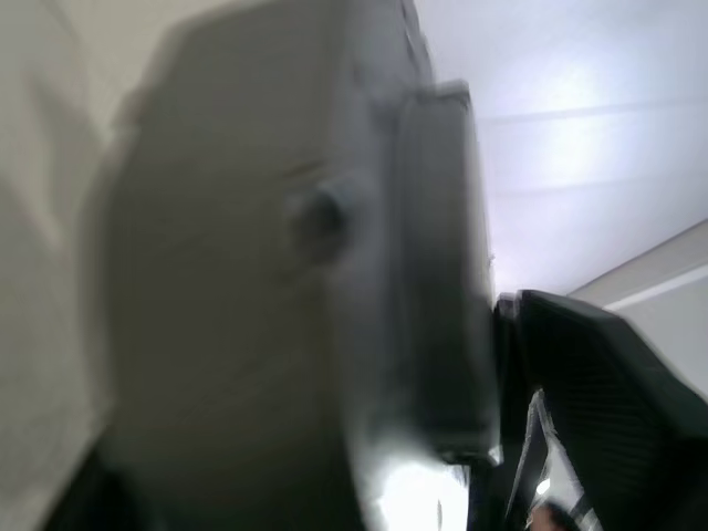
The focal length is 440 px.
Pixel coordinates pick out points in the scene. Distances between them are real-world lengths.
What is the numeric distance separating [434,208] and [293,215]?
23mm

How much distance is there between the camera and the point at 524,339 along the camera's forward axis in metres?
0.085

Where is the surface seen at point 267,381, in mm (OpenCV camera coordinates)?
(-13, 17, 64)

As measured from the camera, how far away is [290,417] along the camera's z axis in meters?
0.063

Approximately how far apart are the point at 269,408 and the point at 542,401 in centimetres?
5.6

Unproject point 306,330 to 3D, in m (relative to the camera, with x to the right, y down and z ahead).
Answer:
(-0.007, 0.010, 0.065)

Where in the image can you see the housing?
[253,288]

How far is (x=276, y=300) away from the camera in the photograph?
0.066m

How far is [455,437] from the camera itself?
0.074m

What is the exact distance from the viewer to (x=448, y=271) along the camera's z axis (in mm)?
73

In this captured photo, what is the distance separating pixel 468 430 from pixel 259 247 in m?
0.046

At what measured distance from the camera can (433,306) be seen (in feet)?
0.237

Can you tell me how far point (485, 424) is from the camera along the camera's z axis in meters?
0.074

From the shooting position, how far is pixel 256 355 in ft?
0.213
